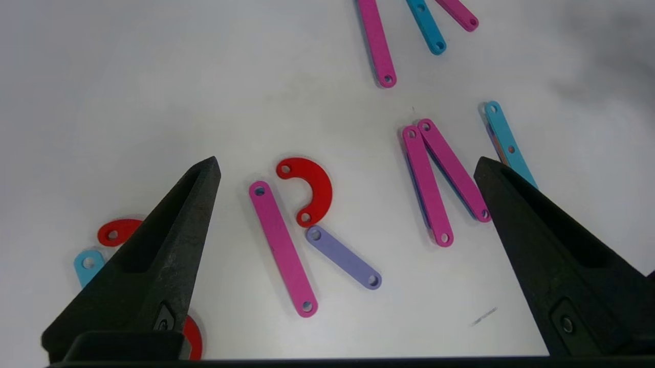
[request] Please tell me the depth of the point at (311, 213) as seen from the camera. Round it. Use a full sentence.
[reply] The range from the camera to the point at (311, 213) is 31 cm.
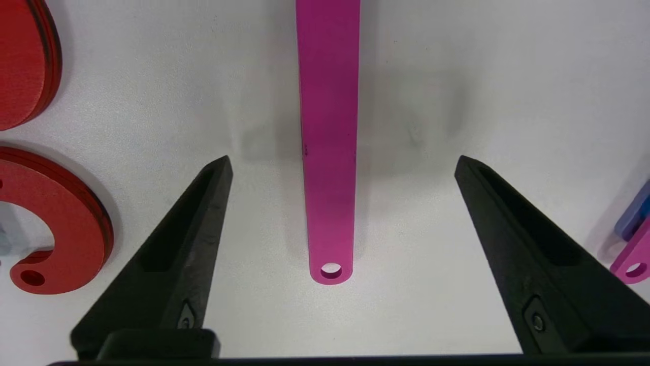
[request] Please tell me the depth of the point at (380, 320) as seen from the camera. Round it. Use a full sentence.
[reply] The range from the camera to the point at (380, 320) is 18 cm.
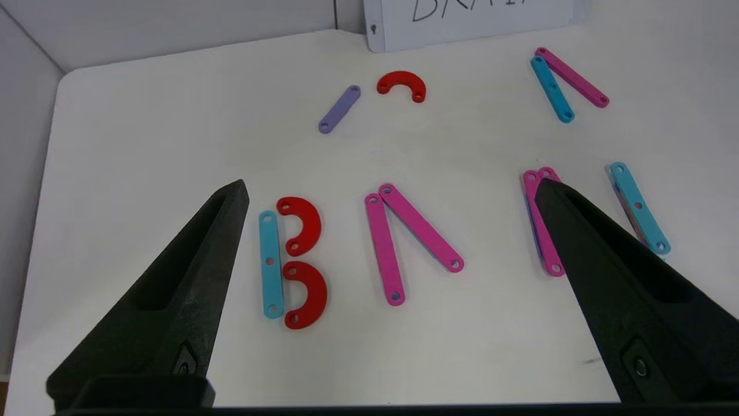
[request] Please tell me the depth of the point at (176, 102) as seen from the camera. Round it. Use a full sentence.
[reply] The range from the camera to the point at (176, 102) is 50 cm.
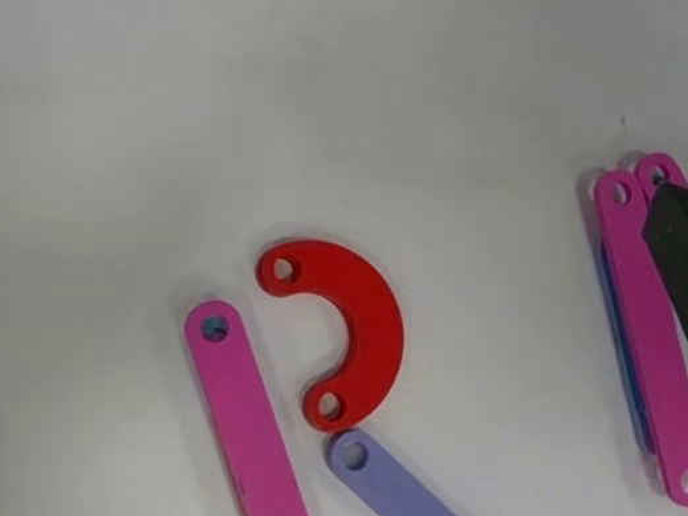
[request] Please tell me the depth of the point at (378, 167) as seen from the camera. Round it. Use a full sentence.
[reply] The range from the camera to the point at (378, 167) is 33 cm.
